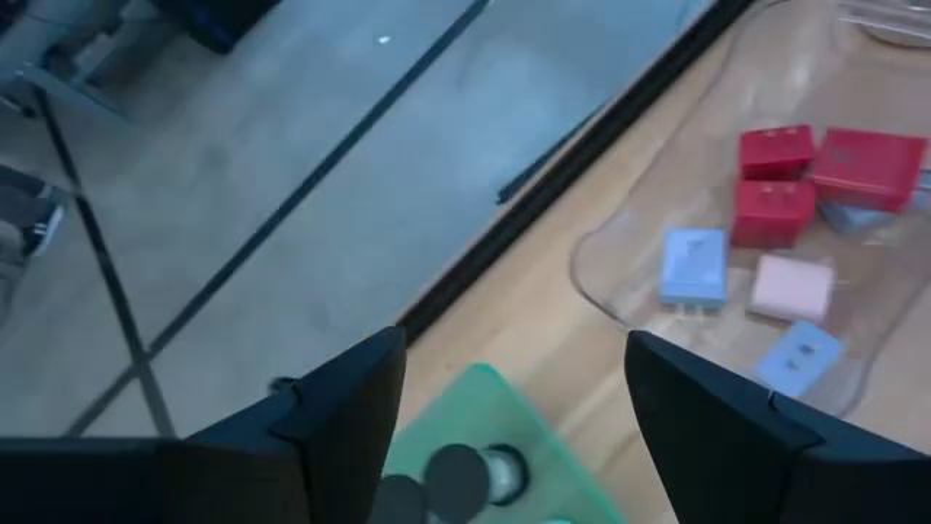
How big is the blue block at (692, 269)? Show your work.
Real size ≈ 5.8 cm
Edges: (691, 304), (695, 229)
Size in pixels = √((695 − 691)² + (304 − 229)²) = 75 px
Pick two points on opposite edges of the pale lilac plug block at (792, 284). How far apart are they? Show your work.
Real size ≈ 4.2 cm
Edges: (785, 318), (798, 261)
Size in pixels = √((798 − 785)² + (318 − 261)²) = 58 px
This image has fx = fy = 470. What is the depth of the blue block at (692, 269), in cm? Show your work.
Depth = focal length × real size / size in pixels = 470 × 5.8 / 75 = 36.3 cm
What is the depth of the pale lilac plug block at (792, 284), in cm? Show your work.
Depth = focal length × real size / size in pixels = 470 × 4.2 / 58 = 34.0 cm
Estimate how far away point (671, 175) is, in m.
0.42
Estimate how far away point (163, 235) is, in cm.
207.4
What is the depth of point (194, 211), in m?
2.05
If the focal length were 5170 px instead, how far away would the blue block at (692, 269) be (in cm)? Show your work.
Depth = focal length × real size / size in pixels = 5170 × 5.8 / 75 = 399.8 cm
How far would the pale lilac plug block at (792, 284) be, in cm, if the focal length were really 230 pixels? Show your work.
Depth = focal length × real size / size in pixels = 230 × 4.2 / 58 = 16.7 cm
